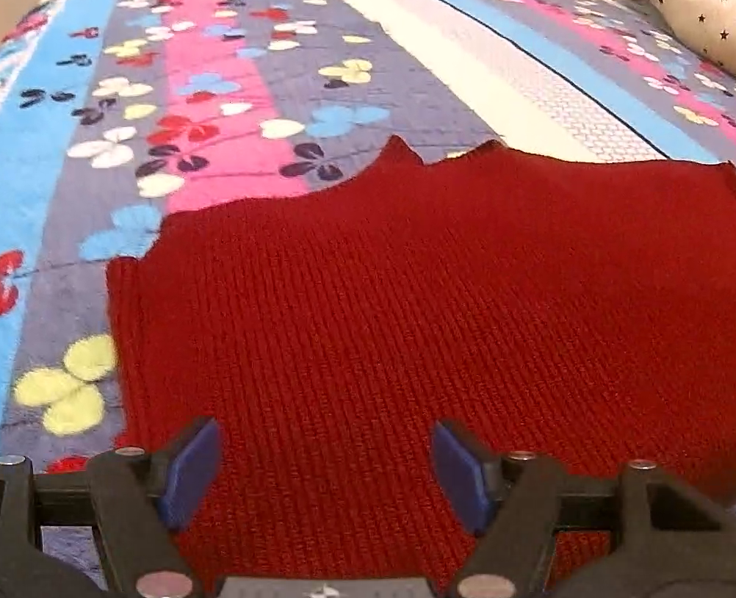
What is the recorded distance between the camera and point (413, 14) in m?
0.838

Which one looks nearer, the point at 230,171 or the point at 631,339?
the point at 631,339

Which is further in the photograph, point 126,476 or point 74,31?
point 74,31

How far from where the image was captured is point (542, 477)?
92mm

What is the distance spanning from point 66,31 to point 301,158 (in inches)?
23.15

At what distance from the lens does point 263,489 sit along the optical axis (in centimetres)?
21.0

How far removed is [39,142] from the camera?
0.452 meters

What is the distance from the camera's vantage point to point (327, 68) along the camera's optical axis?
61.4cm

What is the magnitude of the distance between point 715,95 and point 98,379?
1048 millimetres

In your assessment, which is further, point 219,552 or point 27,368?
point 27,368

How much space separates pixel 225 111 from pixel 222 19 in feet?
1.167

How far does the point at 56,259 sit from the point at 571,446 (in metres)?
0.339

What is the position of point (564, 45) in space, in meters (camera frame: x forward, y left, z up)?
(0.820, -0.341, 0.427)

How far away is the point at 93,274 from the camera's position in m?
0.330

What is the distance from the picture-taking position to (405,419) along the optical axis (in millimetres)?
233

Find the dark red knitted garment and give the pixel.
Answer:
[455,319]

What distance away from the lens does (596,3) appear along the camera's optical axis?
1.201m

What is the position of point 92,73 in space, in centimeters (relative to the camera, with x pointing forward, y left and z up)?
(58.6, 34.4, 28.7)
